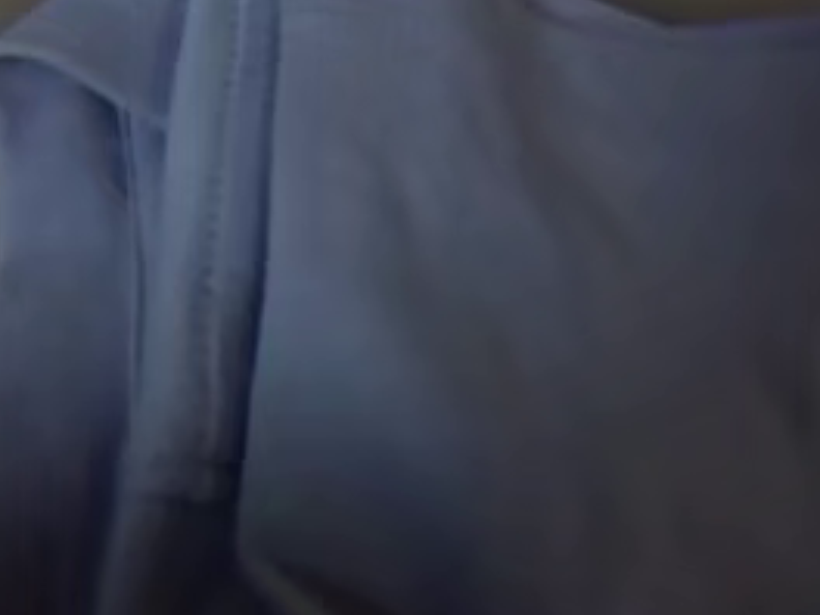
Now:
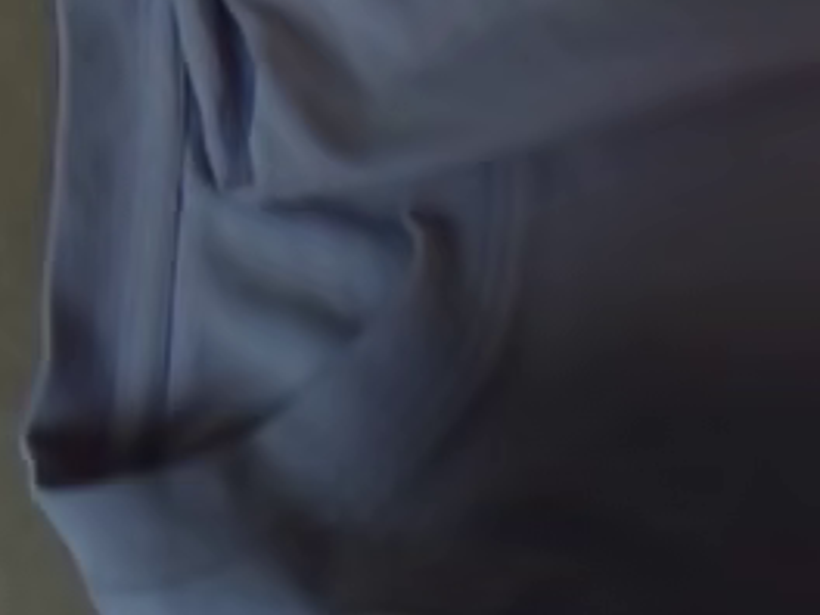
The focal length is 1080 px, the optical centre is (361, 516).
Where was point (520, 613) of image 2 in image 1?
out of view
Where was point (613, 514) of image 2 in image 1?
out of view
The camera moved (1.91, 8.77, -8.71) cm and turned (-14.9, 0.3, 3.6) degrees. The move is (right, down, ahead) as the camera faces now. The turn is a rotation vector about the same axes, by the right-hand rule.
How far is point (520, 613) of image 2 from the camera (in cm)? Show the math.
Match in image 1: out of view, so can't triangulate
Estimated depth: about 20.2 cm
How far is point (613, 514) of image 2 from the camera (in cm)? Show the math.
Match in image 1: out of view, so can't triangulate
Estimated depth: about 20.8 cm
